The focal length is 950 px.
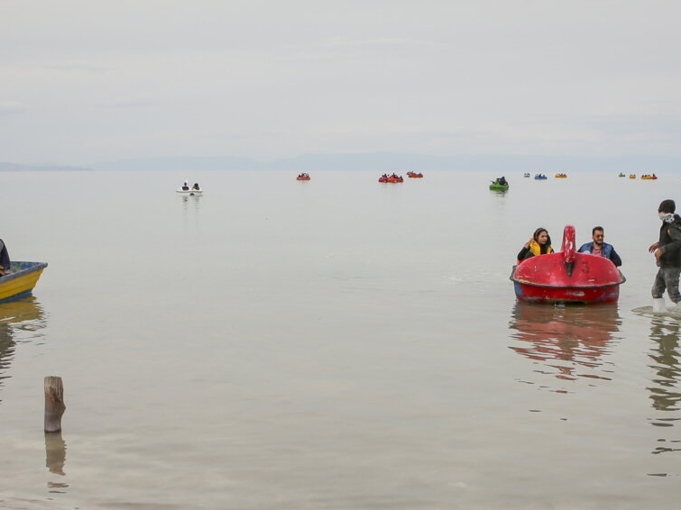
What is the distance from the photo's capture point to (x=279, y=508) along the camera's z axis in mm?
7920

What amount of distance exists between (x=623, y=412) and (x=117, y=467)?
5875 mm

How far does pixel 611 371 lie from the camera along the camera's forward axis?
44.4ft

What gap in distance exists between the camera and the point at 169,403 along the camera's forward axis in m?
11.4

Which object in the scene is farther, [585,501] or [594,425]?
[594,425]

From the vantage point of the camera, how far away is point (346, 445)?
9777 millimetres

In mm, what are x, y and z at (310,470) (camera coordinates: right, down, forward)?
(-281, 2022, 8917)

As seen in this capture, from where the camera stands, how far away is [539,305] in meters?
19.6

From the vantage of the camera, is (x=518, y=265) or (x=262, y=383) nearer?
(x=262, y=383)

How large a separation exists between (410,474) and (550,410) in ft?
9.84

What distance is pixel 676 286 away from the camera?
17.7 meters

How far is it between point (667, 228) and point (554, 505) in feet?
32.8

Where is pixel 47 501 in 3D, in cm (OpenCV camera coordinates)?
(-247, 208, 786)

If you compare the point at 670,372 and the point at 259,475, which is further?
the point at 670,372

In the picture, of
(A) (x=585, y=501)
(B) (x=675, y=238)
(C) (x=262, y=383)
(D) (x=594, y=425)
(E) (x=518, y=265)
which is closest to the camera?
(A) (x=585, y=501)

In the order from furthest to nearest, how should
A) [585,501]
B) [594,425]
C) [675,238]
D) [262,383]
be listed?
[675,238]
[262,383]
[594,425]
[585,501]

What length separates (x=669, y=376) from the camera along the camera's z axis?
13250mm

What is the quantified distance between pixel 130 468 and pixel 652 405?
629 centimetres

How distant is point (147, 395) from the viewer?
38.8ft

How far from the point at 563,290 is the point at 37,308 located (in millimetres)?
10664

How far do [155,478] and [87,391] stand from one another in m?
3.73

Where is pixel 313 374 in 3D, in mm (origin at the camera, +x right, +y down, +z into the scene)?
(-380, 1658, 13231)

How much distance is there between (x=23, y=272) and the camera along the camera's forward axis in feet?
65.6
